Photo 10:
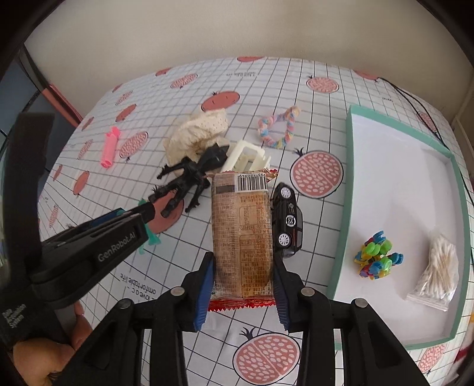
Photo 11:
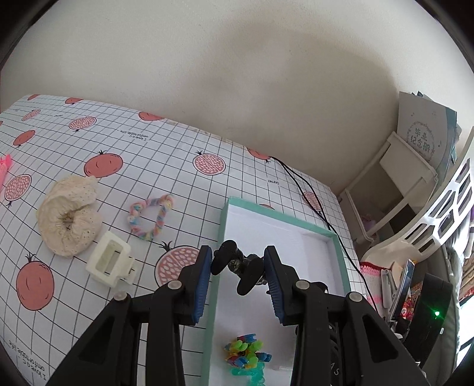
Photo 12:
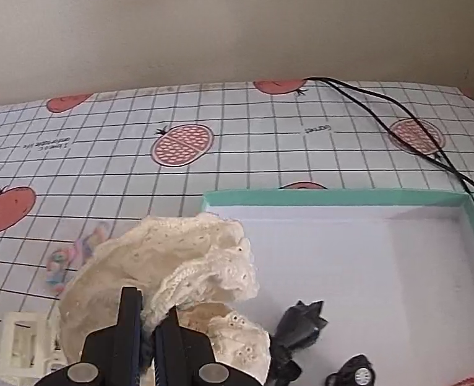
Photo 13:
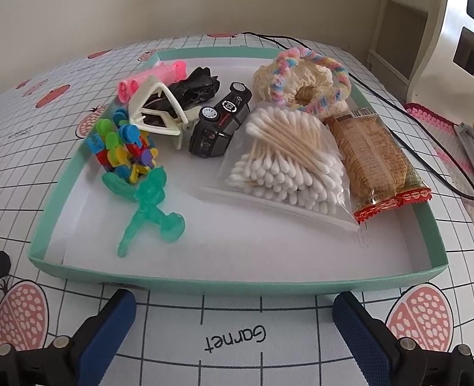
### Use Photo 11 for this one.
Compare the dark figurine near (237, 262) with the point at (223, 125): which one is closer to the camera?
dark figurine near (237, 262)

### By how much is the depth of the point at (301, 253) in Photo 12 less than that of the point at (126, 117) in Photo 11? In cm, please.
5.3

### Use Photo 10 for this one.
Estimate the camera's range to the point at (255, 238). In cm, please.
10.8

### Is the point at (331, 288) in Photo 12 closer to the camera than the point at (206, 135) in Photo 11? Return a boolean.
True

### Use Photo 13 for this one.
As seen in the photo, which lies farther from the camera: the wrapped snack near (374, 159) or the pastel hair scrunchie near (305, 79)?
pastel hair scrunchie

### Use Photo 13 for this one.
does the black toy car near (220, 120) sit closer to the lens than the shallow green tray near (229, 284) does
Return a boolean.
False

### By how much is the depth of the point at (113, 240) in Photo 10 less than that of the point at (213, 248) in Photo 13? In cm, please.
4.6

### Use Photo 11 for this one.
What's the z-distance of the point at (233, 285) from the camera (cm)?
20.6

